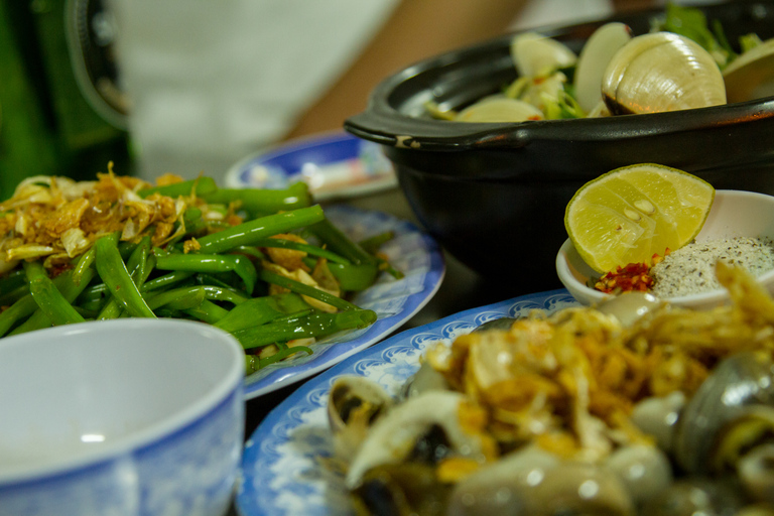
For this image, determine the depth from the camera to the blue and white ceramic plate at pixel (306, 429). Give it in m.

I'd estimate 0.297 metres.

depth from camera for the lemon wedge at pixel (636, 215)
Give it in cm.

The depth is 33.5 centimetres.

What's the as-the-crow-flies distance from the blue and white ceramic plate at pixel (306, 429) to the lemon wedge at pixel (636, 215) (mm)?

About 132 millimetres apart.

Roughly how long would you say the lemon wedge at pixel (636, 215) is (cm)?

Probably 5.1 centimetres.

